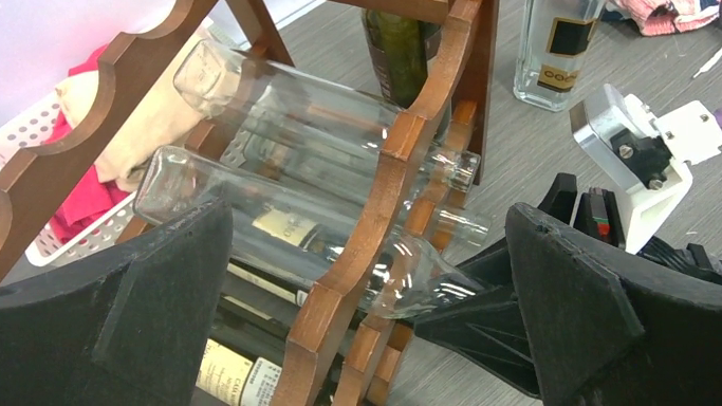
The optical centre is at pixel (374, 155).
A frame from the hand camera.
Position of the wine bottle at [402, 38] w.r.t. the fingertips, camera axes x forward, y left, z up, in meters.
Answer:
(0.227, -0.025, 0.114)
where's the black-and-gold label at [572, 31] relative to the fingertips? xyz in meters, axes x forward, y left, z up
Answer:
(0.259, -0.180, 0.129)
